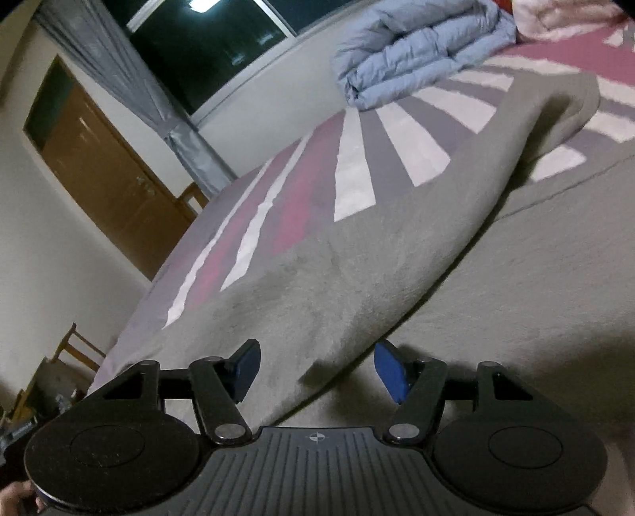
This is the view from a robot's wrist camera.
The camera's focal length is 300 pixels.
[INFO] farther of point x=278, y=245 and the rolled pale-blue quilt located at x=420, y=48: The rolled pale-blue quilt located at x=420, y=48.
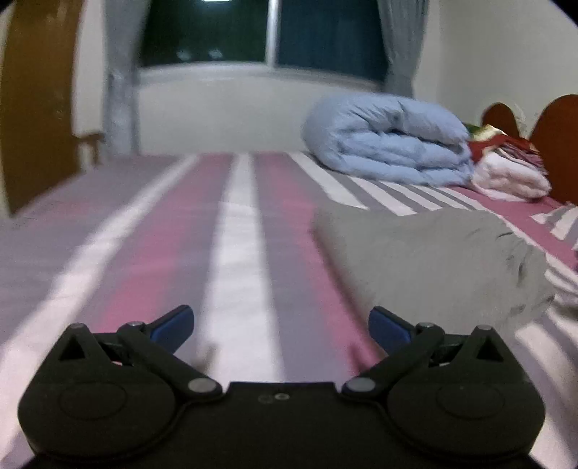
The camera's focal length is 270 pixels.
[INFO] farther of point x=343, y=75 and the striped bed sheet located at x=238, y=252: Point x=343, y=75.
